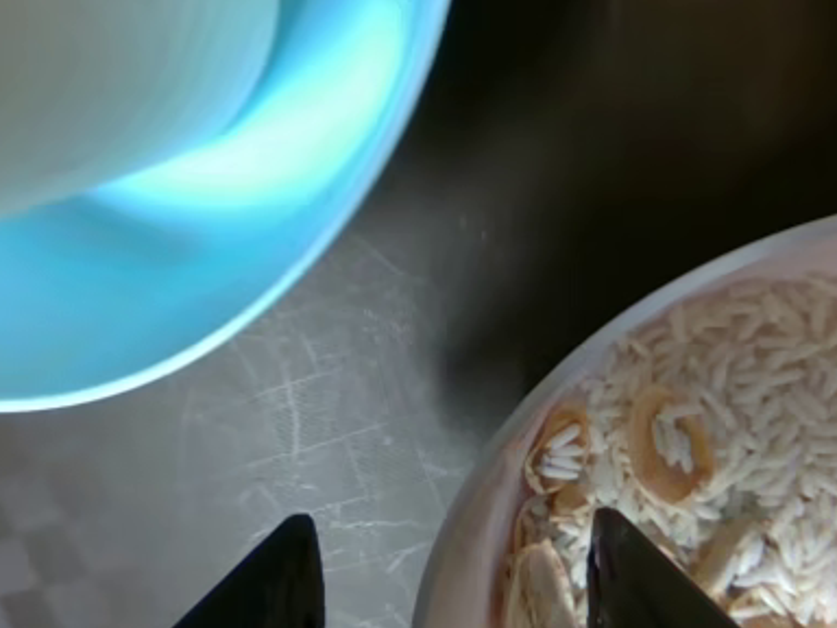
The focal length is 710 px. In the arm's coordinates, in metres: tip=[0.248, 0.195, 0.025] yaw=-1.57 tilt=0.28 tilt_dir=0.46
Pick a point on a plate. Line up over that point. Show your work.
Plate: pixel (46, 308)
Where the gripper would land: (466, 467)
Gap right in the picture ≈ -0.059 m
Gap up in the picture ≈ 0.034 m
Picture right, in the arm's axes = (cos(yaw), sin(yaw)) = (cos(-1.57), sin(-1.57)) = (0.001, -1.000)
Picture up, in the arm's axes = (-sin(yaw), cos(yaw)) = (1.000, 0.001)
Move = gap right × picture right + gap up × picture up = -0.059 × (0.001, -1.000) + 0.034 × (1.000, 0.001) = (0.034, 0.059) m
Goal = tip + move = (0.248, 0.195) + (0.034, 0.059) = (0.282, 0.254) m
Length of the move = √(0.034² + 0.059²) = 0.068 m
Already lined up (within 0.02 m)? 0.068 ≥ 0.02, so no
